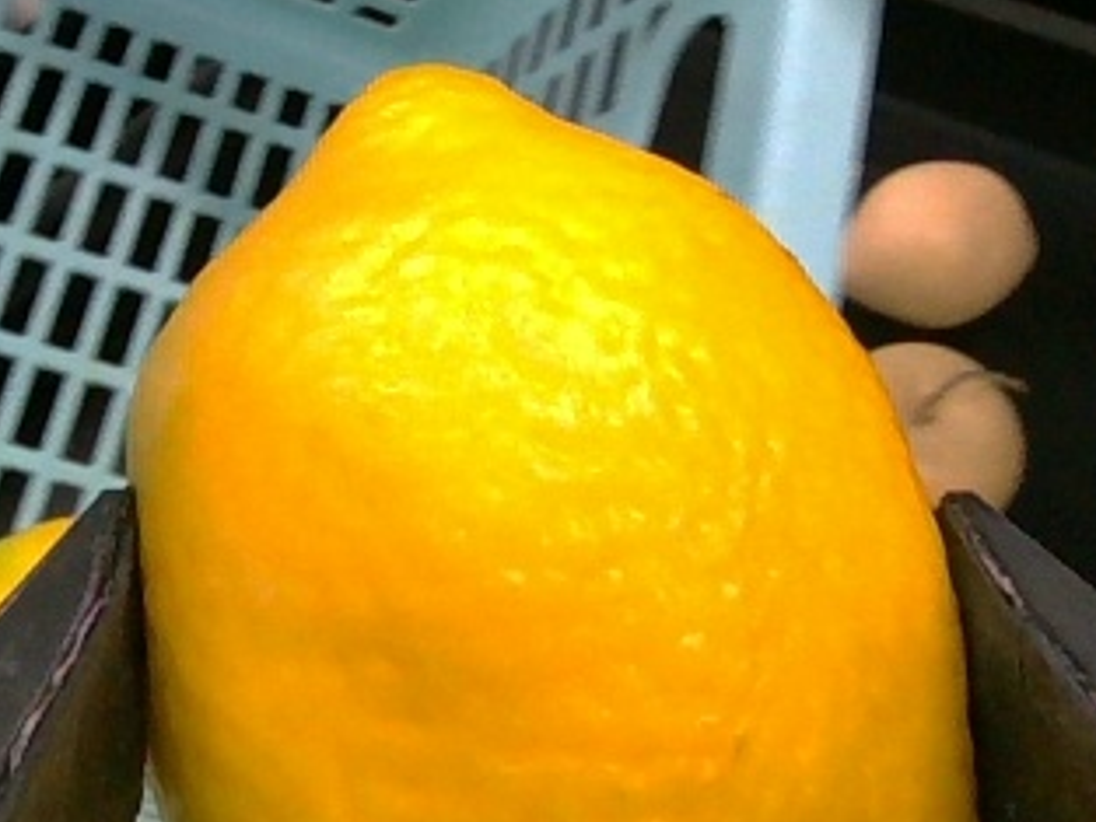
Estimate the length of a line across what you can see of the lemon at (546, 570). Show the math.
True size ~ 4.9 cm
Endpoints: (147, 599), (940, 543)
Apparent size = sqrt((940 - 147)**2 + (599 - 543)**2) = 795 px
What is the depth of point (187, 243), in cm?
40.1
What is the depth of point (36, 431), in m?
0.382
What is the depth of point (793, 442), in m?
0.084
